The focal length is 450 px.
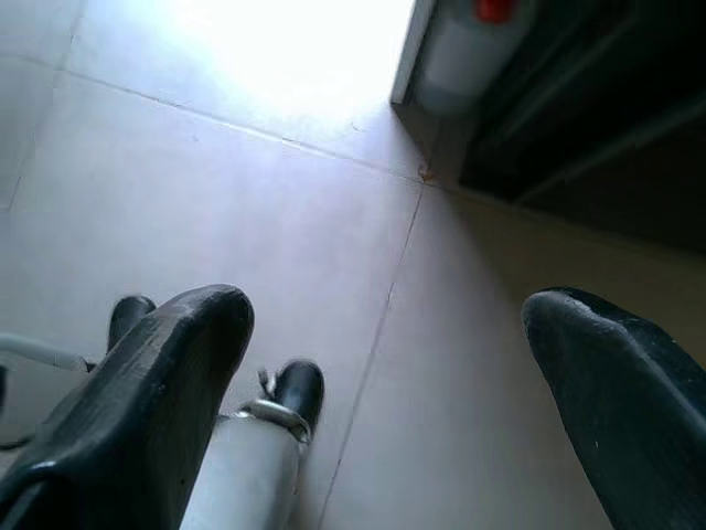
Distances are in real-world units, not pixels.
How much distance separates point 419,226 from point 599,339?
23.53 inches

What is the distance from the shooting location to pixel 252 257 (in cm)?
66.5

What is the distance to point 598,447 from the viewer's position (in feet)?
0.251

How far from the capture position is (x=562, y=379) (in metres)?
0.088

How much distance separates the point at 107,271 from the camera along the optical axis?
2.177ft

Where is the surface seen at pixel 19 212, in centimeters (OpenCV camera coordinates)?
(-50.0, -6.9, 67.3)

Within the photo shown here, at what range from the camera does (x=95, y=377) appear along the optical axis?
2.48 inches

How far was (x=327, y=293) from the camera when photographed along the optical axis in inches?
26.02

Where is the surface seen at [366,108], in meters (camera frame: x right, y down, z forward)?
(0.022, -0.227, 0.680)

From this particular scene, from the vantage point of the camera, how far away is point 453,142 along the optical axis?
674mm

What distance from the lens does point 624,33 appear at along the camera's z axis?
28.6 cm

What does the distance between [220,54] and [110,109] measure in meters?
0.187

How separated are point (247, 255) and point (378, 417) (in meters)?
0.304

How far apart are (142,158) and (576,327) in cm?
71.4

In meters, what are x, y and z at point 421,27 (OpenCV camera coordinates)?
(0.077, -0.254, 0.491)

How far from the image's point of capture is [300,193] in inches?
26.46

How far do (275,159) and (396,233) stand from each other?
0.701 ft

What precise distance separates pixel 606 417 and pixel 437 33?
0.515m
